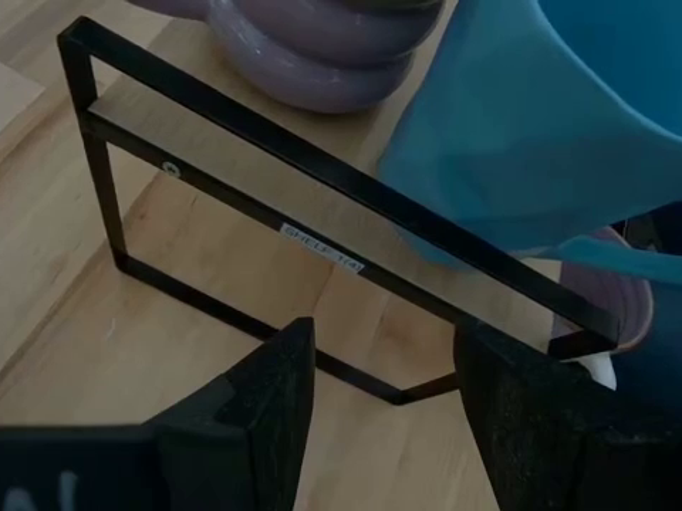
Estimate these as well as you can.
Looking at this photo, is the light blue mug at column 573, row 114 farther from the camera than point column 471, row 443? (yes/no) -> No.
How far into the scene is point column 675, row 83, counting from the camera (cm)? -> It's roughly 13.6 cm from the lens.
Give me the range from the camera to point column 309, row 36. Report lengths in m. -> Somewhere near 0.153 m.
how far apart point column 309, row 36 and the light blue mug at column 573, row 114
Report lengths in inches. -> About 3.6 in apart.
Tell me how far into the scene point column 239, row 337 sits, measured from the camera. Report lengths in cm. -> Somewhere near 29.8 cm.
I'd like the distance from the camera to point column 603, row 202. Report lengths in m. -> Point column 603, row 202 sits about 0.121 m away.
